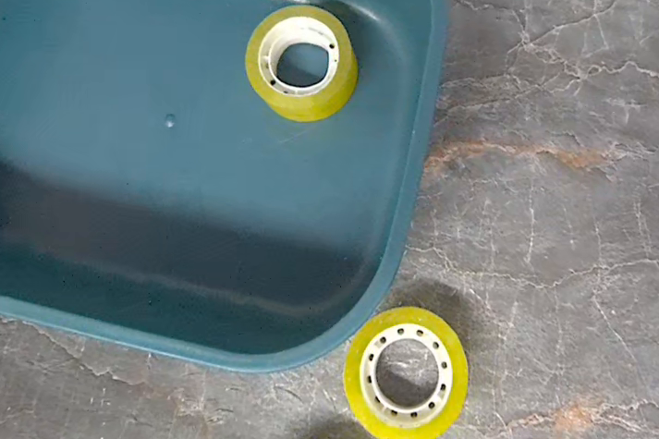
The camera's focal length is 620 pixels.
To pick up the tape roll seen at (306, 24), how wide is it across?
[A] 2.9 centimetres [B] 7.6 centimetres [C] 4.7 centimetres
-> [C]
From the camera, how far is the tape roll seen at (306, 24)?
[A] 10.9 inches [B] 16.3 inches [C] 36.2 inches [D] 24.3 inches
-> [A]
